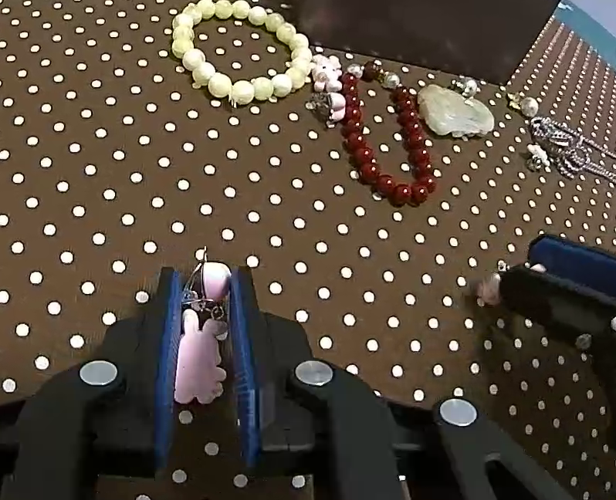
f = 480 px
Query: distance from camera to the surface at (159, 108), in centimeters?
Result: 17.0 cm
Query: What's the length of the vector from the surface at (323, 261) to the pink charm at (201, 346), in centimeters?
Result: 5.5 cm
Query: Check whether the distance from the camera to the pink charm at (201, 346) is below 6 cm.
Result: No
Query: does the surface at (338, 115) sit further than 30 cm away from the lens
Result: No
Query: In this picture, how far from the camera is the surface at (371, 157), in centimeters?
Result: 18.5 cm
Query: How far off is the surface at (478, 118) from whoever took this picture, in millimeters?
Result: 221 mm
